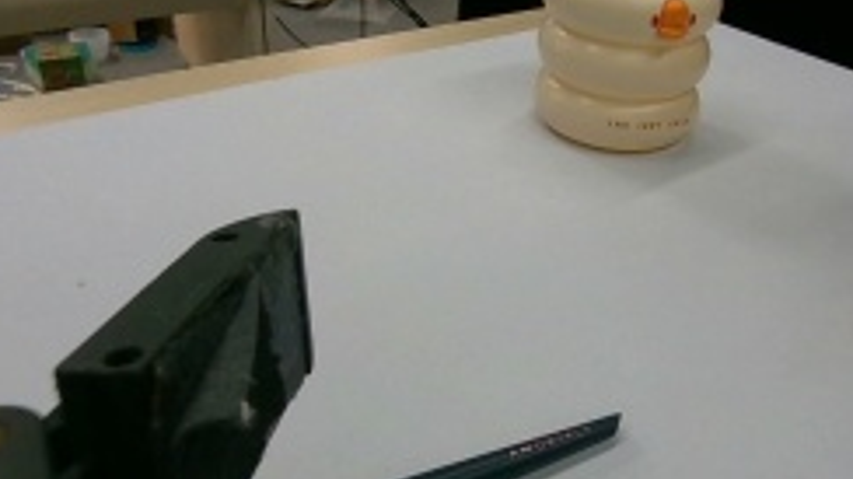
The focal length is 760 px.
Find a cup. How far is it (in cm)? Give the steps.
Location: (634, 1)
Edge pixels: (539, 43), (706, 55)
Apparent size = √((706 - 539)² + (55 - 43)²) = 167 px
Real size ≈ 9.5 cm
Distance = focal length × real size / apparent size = 760 × 9.5 / 167 = 43.2 cm
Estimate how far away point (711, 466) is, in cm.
25.4
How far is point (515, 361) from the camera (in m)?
0.290
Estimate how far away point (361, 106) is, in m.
0.478
